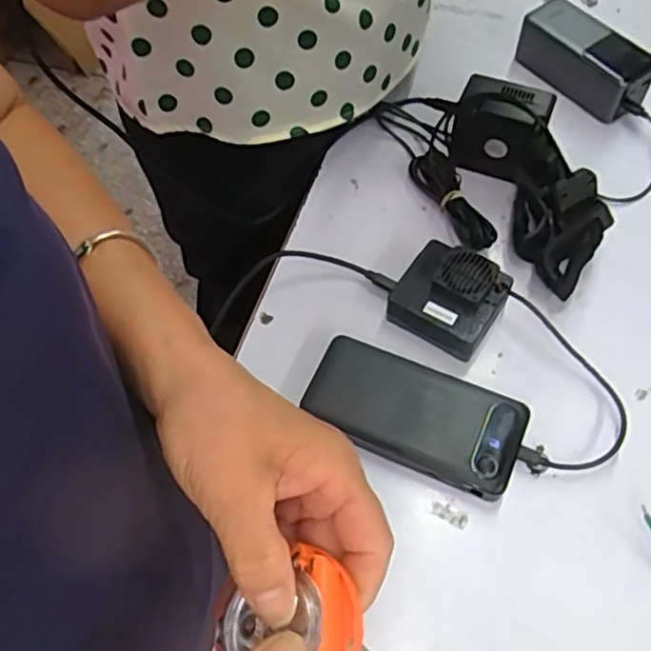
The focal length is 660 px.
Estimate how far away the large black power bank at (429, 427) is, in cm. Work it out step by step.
Edge pixels: (315, 373), (517, 456)
Actual size ≈ 16.0 cm
Size in the image = √((517 − 315)² + (456 − 373)²) = 218 px
Distance from the camera = focal length × actual size ÷ size in the image = 660 × 16.0 ÷ 218 = 48.4 cm
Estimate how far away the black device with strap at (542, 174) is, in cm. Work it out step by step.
Edge pixels: (469, 77), (592, 258)
Actual size ≈ 18.3 cm
Size in the image = √((592 − 469)² + (258 − 77)²) = 219 px
Distance from the camera = focal length × actual size ÷ size in the image = 660 × 18.3 ÷ 219 = 55.2 cm
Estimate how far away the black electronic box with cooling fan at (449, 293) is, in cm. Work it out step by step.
Edge pixels: (405, 271), (494, 321)
Actual size ≈ 8.2 cm
Size in the image = √((494 − 405)² + (321 − 271)²) = 102 px
Distance from the camera = focal length × actual size ÷ size in the image = 660 × 8.2 ÷ 102 = 53.1 cm
